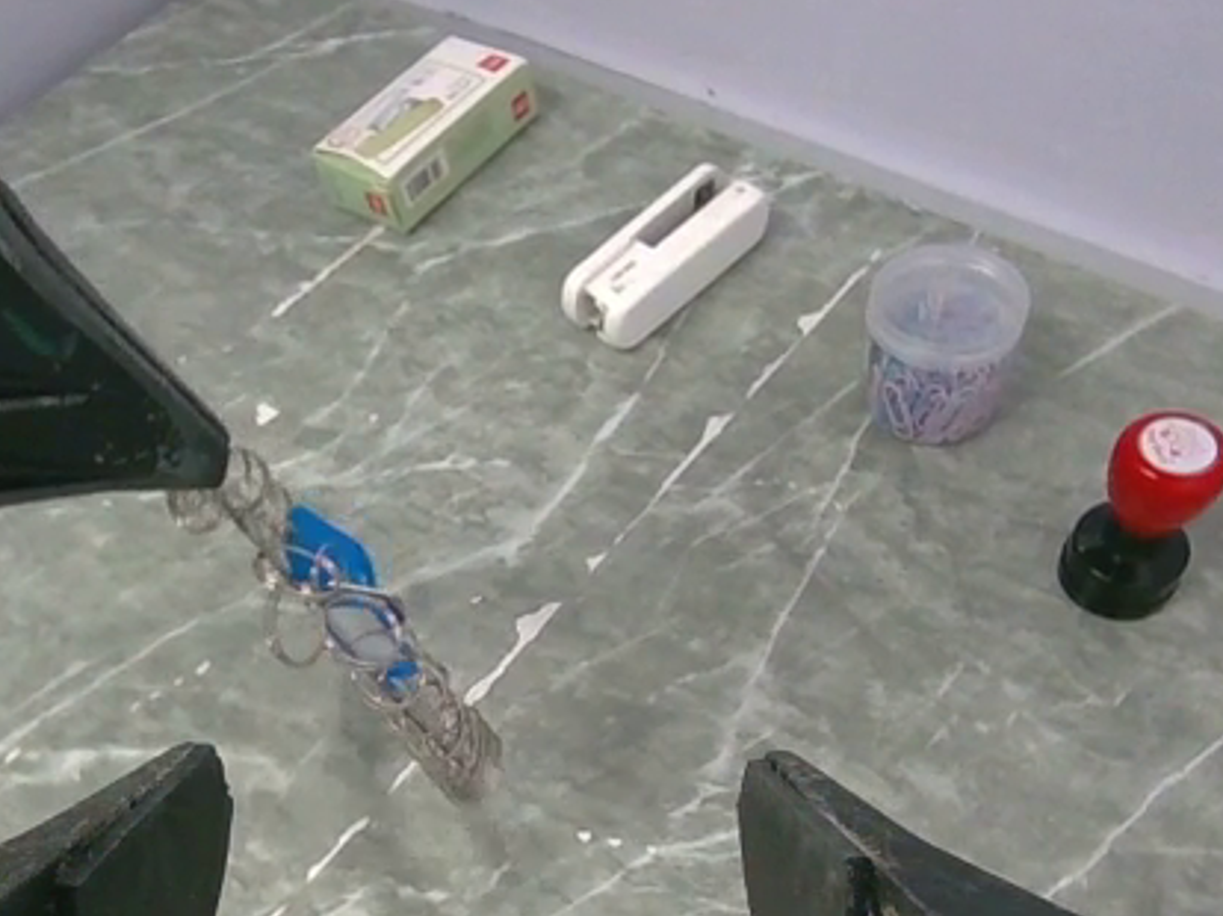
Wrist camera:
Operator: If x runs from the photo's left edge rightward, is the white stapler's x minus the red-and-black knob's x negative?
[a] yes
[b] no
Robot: a
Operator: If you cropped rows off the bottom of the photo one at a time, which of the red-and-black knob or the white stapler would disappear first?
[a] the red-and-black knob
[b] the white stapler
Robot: a
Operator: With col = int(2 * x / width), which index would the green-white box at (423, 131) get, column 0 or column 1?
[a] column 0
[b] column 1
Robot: a
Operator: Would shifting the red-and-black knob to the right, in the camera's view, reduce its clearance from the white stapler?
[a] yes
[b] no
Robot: b
